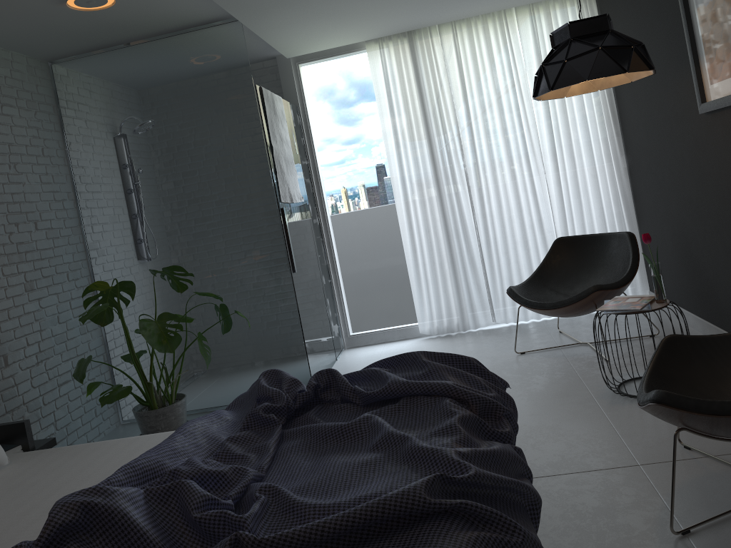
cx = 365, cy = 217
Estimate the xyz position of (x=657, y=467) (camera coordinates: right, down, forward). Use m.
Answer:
(1.12, 0.96, 2.42)

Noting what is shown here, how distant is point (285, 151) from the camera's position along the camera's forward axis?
15.1ft

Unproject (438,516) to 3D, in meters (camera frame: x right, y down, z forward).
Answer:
(0.15, 0.63, 1.33)

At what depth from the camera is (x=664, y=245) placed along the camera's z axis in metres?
4.39

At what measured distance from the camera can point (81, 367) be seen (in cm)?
336

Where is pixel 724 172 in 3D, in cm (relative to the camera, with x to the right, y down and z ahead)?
(184, -23, 323)

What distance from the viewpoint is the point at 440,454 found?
1.52 m

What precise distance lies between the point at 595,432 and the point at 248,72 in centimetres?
295

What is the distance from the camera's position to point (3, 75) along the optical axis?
151 inches

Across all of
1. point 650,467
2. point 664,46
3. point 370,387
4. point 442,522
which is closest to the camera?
point 442,522

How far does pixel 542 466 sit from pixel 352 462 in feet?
4.16

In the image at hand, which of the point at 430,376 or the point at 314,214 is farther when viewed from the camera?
the point at 314,214

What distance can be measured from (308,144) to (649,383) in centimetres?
362

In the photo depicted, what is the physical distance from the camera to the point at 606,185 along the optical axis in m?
4.95

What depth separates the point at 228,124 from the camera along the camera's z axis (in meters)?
4.18

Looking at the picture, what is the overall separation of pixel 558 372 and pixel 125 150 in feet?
10.3

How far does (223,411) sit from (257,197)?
2094 mm

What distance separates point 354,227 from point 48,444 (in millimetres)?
2855

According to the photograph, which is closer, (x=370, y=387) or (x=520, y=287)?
(x=370, y=387)

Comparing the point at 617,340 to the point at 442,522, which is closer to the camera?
the point at 442,522

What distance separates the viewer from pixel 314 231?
5.08m

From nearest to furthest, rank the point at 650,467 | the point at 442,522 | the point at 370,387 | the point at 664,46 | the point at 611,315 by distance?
the point at 442,522 → the point at 370,387 → the point at 650,467 → the point at 664,46 → the point at 611,315

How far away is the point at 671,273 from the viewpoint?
437 cm
